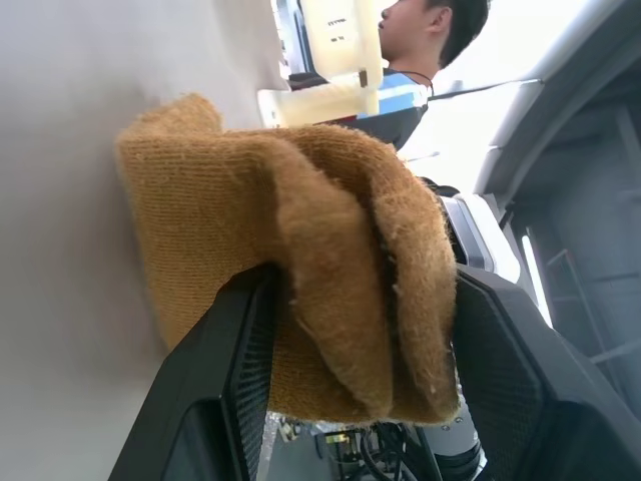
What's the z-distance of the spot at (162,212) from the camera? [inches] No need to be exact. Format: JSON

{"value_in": 4}

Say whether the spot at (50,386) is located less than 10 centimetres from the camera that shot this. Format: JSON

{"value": true}

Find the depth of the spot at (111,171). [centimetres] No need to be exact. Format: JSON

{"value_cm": 10}

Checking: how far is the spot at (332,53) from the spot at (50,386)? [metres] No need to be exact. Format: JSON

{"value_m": 0.28}

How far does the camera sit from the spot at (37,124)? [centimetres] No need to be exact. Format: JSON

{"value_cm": 9}

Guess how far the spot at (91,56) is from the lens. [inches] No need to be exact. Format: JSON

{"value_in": 4}

